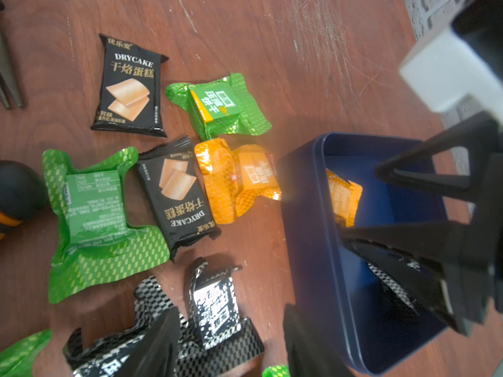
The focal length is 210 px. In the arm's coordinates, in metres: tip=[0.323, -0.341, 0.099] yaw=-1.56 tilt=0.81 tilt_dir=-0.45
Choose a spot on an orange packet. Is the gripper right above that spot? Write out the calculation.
Orange packet: at (239, 173)
Spot straight below the gripper: (198, 289)
Gap right in the image ≈ 0.034 m
Gap up in the image ≈ 0.086 m
Image right, in the arm's axes = (cos(yaw), sin(yaw)) = (cos(-1.56), sin(-1.56)) = (0.011, -1.000)
Image up, in the arm's axes = (-sin(yaw), cos(yaw)) = (1.000, 0.011)
Move = gap right * image right + gap up * image up = 0.034 * (0.011, -1.000) + 0.086 * (1.000, 0.011) = (0.086, -0.033) m
New position = tip + move = (0.323, -0.341) + (0.086, -0.033) = (0.409, -0.374) m
Distance to move = sqrt(0.086^2 + (-0.033)^2) = 0.092 m
Lined up (within 0.02 m)? 0.092 >= 0.02, so no
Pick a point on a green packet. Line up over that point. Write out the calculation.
Green packet: at (107, 250)
Spot straight below the gripper: (198, 289)
Gap right in the image ≈ -0.059 m
Gap up in the image ≈ 0.026 m
Image right, in the arm's axes = (cos(yaw), sin(yaw)) = (cos(-1.56), sin(-1.56)) = (0.011, -1.000)
Image up, in the arm's axes = (-sin(yaw), cos(yaw)) = (1.000, 0.011)
Move = gap right * image right + gap up * image up = -0.059 * (0.011, -1.000) + 0.026 * (1.000, 0.011) = (0.025, 0.059) m
New position = tip + move = (0.323, -0.341) + (0.025, 0.059) = (0.348, -0.282) m
Distance to move = sqrt(0.025^2 + 0.059^2) = 0.064 m
Lined up before the move (within 0.02 m)? 0.064 >= 0.02, so no
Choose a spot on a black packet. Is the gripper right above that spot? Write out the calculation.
Black packet: at (128, 112)
Spot straight below the gripper: (198, 289)
Gap right in the image ≈ -0.057 m
Gap up in the image ≈ 0.122 m
Image right, in the arm's axes = (cos(yaw), sin(yaw)) = (cos(-1.56), sin(-1.56)) = (0.011, -1.000)
Image up, in the arm's axes = (-sin(yaw), cos(yaw)) = (1.000, 0.011)
Move = gap right * image right + gap up * image up = -0.057 * (0.011, -1.000) + 0.122 * (1.000, 0.011) = (0.121, 0.058) m
New position = tip + move = (0.323, -0.341) + (0.121, 0.058) = (0.444, -0.283) m
Distance to move = sqrt(0.121^2 + 0.058^2) = 0.134 m
Lined up (within 0.02 m)? 0.134 >= 0.02, so no
